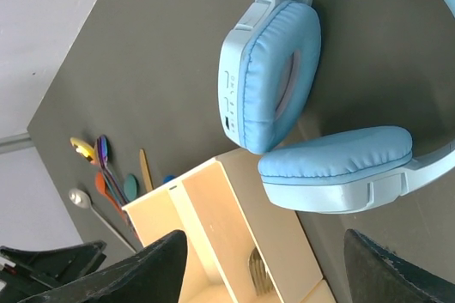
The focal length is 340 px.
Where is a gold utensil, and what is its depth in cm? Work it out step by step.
Position in the image: (262, 281)
Endpoints: (252, 253), (265, 292)
Apparent size = sqrt((265 - 252)^2 + (292 - 253)^2) = 41 px
Real size ≈ 4.9 cm
Distance = focal length * real size / apparent size = 340 * 4.9 / 41 = 40.6 cm
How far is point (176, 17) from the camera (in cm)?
37.8
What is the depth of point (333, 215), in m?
0.340
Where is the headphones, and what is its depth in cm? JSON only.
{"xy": [355, 170], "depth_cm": 21.1}
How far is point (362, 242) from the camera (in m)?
0.124
